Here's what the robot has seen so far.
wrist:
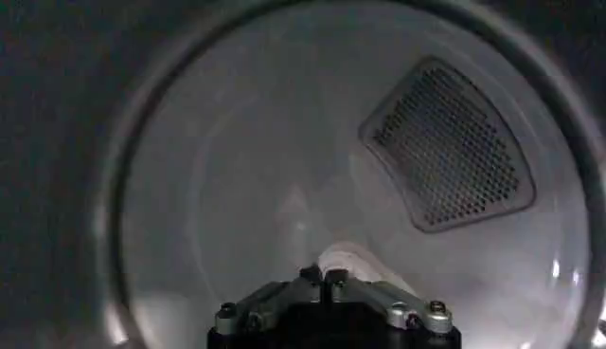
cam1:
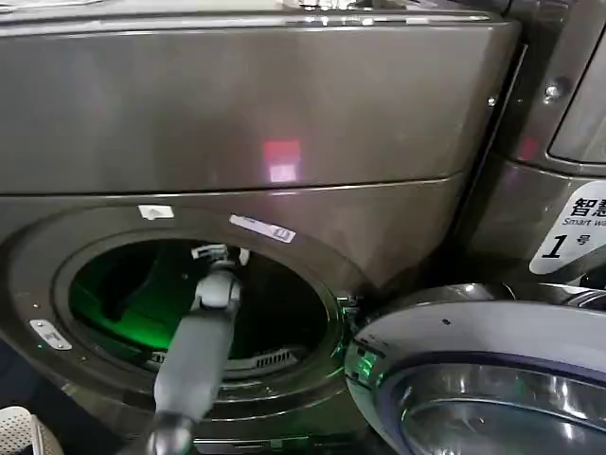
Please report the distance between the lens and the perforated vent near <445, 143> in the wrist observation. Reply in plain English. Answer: The camera sees the perforated vent near <445, 143> in the wrist observation at a depth of 431 millimetres.
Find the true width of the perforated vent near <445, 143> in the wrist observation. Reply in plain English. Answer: In reality, the perforated vent near <445, 143> in the wrist observation is 167 millimetres wide.
